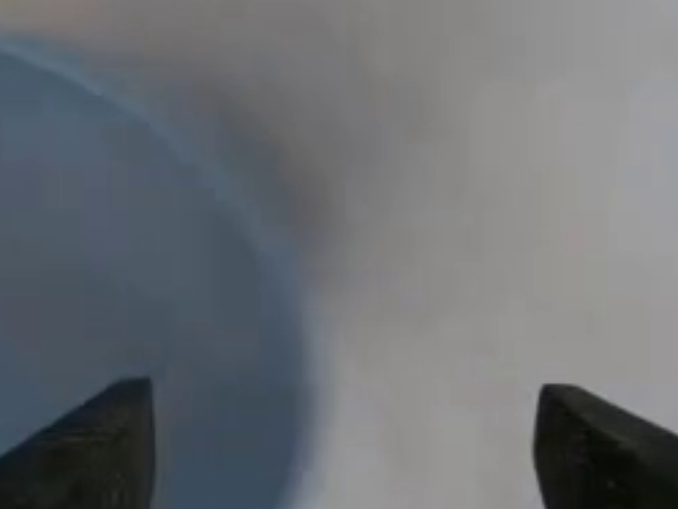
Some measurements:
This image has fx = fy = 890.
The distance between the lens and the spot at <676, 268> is 258 mm.
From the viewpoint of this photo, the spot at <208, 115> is 246 mm away.
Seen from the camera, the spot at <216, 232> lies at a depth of 238 mm.
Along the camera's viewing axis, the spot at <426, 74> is 239 mm out.
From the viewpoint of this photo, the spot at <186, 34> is 237 mm away.
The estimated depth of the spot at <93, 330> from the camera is 249 mm.
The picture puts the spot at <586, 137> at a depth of 244 mm.
